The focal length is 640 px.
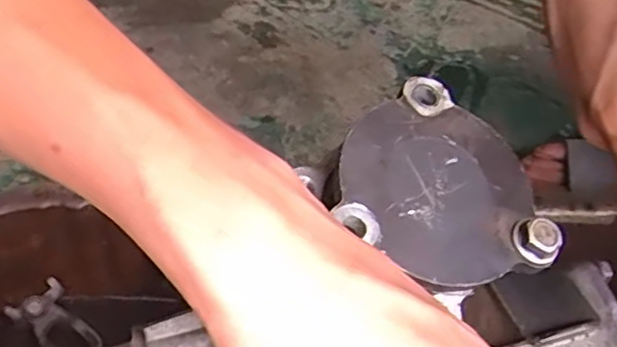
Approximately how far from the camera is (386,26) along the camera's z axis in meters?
0.833

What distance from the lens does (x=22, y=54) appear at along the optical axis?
0.574 ft

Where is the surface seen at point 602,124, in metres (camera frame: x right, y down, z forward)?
(0.111, -0.019, 0.241)

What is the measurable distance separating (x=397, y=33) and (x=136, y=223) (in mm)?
707

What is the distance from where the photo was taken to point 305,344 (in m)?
0.163

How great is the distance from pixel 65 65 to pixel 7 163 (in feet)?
1.600

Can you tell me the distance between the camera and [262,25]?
32.14 inches

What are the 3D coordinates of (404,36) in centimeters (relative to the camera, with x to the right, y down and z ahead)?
(12.3, -17.6, 82.5)

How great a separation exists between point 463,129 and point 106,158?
13.8 centimetres

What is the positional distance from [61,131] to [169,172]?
33 millimetres

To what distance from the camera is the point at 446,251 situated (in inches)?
8.73

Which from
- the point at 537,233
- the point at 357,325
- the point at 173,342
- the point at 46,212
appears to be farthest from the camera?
the point at 46,212

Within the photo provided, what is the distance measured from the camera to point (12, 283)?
46.5 cm

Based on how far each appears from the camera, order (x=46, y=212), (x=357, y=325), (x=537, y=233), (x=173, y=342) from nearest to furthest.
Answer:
1. (x=357, y=325)
2. (x=537, y=233)
3. (x=173, y=342)
4. (x=46, y=212)

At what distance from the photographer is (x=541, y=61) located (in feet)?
2.645

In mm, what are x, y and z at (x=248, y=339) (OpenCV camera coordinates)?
(-15, 42, 163)

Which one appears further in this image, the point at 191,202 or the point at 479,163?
the point at 479,163

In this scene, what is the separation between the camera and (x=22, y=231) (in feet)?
1.459

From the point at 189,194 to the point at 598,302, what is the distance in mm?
222

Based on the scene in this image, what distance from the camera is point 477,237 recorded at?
0.752ft

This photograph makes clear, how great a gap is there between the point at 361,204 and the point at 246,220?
6.1 cm

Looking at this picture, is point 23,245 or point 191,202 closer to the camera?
point 191,202

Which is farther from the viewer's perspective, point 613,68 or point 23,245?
point 23,245
